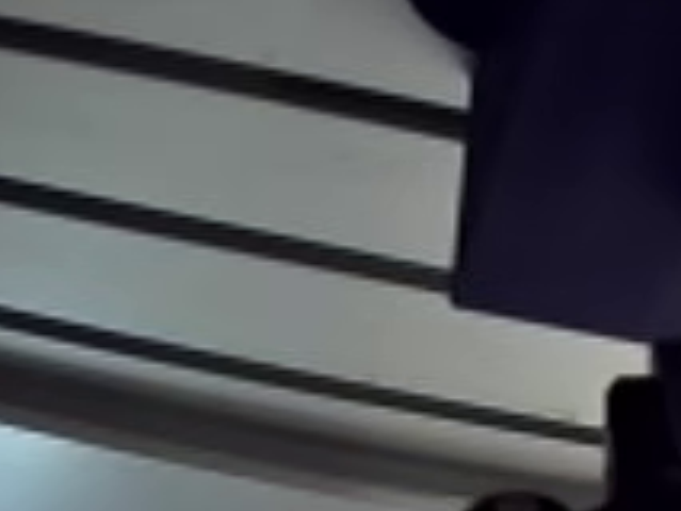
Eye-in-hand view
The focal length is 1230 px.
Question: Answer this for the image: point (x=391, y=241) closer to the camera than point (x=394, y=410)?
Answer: Yes

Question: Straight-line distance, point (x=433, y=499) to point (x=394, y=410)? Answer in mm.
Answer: About 32 mm

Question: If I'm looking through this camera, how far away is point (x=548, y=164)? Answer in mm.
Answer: About 195 mm

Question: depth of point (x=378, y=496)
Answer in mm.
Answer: About 362 mm

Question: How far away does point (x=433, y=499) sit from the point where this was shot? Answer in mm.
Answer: About 362 mm

